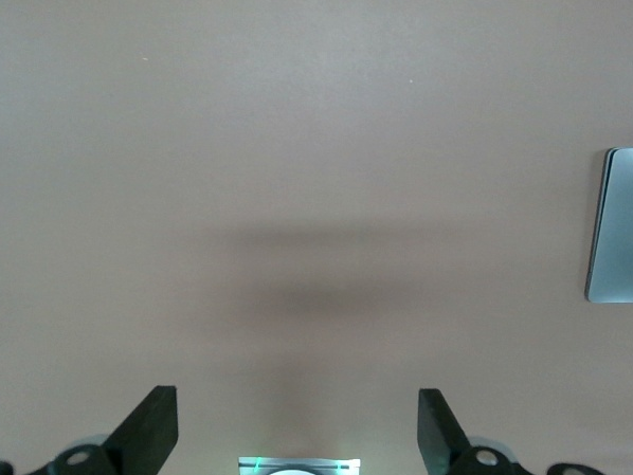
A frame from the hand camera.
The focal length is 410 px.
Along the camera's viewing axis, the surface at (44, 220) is fifty-seven centimetres out.
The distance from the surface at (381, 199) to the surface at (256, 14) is twenty-seven centimetres.
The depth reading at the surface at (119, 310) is sixty centimetres.
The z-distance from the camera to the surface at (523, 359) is fifty-nine centimetres.
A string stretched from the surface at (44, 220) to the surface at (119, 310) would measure sixteen centimetres.
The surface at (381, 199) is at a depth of fifty-four centimetres.
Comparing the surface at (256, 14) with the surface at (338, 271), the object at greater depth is the surface at (338, 271).
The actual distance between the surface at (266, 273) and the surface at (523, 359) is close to thirty-nine centimetres.
